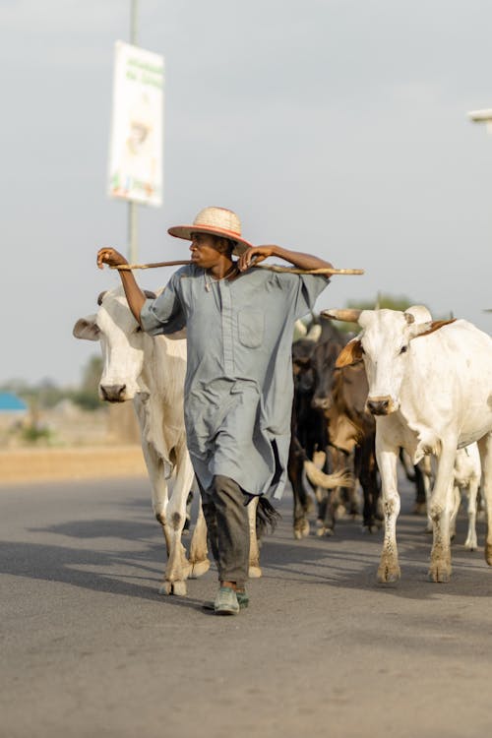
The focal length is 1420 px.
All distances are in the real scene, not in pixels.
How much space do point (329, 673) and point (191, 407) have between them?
2562 millimetres

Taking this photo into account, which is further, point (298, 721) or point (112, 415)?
point (112, 415)

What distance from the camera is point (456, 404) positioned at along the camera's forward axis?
1016 cm

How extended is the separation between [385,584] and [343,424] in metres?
5.18

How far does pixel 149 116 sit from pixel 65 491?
8581 millimetres

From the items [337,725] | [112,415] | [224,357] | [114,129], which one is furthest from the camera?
[112,415]

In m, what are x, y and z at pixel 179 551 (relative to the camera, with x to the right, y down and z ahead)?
(-0.43, 1.19, 9.30)

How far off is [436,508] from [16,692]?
462cm

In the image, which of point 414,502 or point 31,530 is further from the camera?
point 414,502

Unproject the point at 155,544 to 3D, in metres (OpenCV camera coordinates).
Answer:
(-0.83, 1.62, 13.11)

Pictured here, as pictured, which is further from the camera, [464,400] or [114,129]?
[114,129]

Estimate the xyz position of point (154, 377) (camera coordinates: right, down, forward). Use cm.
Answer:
(-62, 6, 972)

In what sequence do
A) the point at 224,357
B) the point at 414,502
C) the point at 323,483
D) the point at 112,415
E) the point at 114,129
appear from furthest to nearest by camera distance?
1. the point at 112,415
2. the point at 114,129
3. the point at 414,502
4. the point at 323,483
5. the point at 224,357

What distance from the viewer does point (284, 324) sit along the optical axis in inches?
335

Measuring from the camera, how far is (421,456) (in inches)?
397

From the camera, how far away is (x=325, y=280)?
8.57 metres

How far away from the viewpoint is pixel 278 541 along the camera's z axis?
43.8ft

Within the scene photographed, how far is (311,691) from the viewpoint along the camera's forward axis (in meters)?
5.75

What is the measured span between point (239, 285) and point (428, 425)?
2.28 metres

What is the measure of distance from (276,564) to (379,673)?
5.10 meters

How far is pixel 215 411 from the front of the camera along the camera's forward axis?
27.2ft

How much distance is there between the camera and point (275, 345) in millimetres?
8469

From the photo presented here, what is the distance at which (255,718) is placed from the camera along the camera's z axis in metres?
5.27
